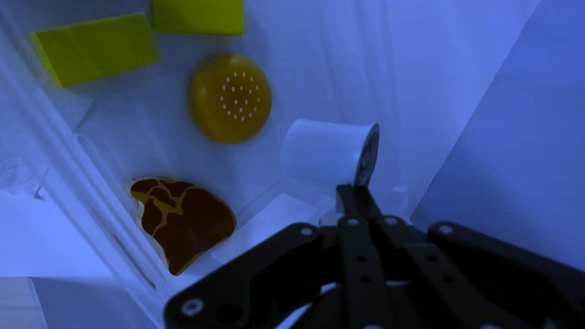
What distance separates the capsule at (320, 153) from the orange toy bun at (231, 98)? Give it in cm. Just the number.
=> 10.4
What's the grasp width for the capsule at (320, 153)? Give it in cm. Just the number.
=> 5.4
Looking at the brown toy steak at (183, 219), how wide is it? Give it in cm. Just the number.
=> 5.2
